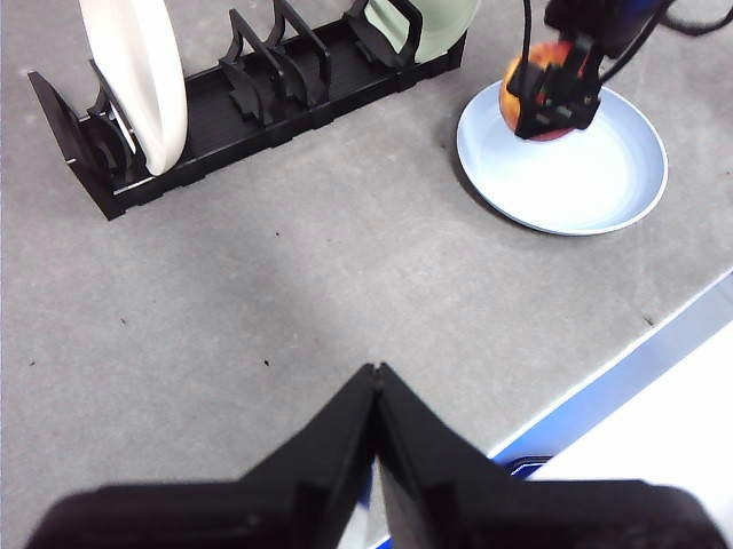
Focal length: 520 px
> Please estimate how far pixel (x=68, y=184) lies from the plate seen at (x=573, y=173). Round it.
about 19 inches
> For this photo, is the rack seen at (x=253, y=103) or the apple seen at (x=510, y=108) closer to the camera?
the apple
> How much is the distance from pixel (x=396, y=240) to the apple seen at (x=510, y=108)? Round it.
about 6 inches
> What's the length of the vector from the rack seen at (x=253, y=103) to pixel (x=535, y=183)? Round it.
about 11 inches
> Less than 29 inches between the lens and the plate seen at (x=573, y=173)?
yes
